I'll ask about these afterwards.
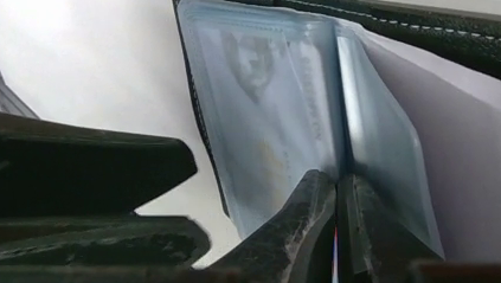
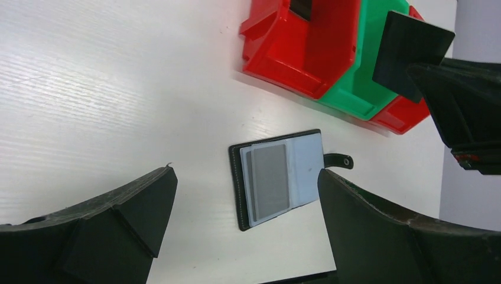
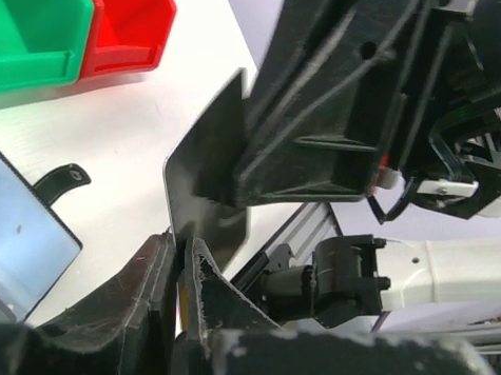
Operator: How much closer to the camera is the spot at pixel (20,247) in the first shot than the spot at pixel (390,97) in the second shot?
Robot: 22.4 centimeters
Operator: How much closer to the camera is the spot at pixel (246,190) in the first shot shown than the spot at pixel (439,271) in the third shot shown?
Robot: 26.8 centimeters
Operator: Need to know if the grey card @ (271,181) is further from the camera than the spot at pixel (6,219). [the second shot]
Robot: yes
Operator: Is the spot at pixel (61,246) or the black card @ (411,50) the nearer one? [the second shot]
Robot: the spot at pixel (61,246)
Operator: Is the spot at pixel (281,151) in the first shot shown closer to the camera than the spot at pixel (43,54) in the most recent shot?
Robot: yes
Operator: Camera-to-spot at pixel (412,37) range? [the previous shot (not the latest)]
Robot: 21.2 centimeters
